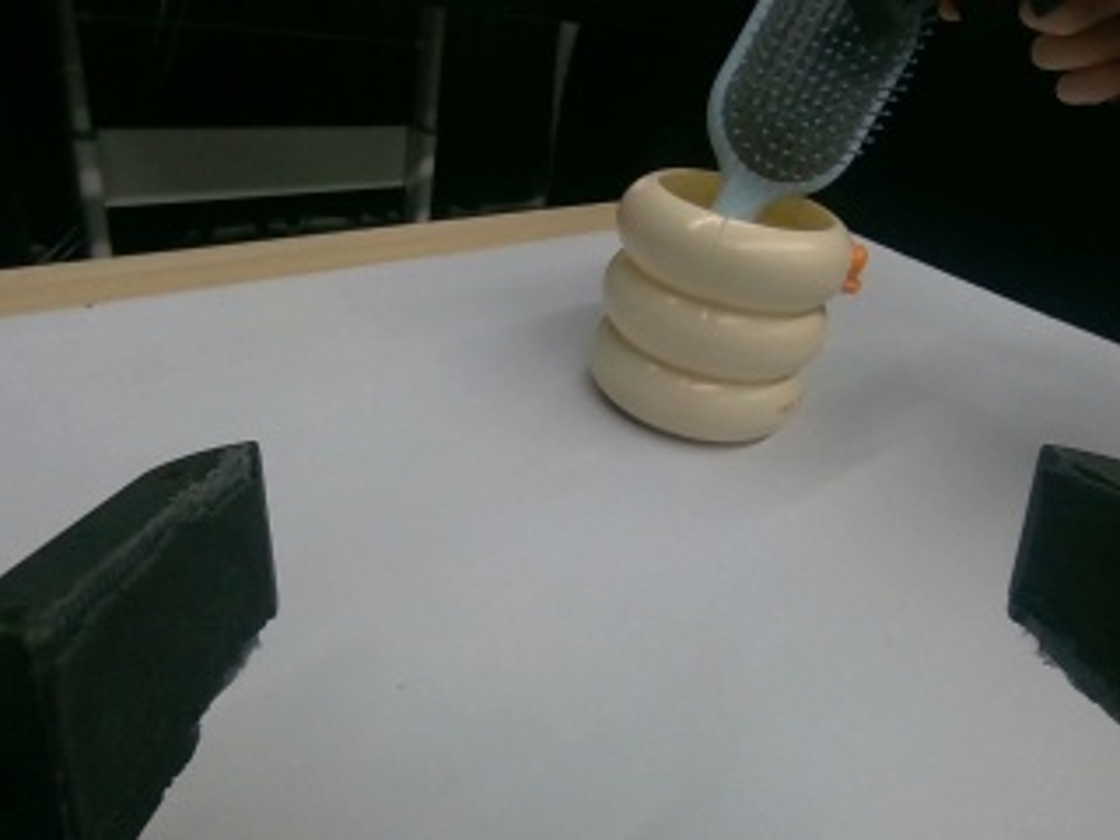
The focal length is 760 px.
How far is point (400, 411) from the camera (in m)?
0.322
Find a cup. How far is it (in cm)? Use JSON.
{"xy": [726, 306], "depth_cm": 30.6}
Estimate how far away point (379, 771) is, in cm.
19.1
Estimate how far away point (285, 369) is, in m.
0.332
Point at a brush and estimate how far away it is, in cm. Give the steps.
Pixel: (803, 85)
Edges: (728, 53), (869, 131)
Apparent size = √((869 − 728)² + (131 − 53)²) = 161 px
Physical size ≈ 6.8 cm
Depth = focal length × physical size ÷ apparent size = 760 × 6.8 ÷ 161 = 32.1 cm
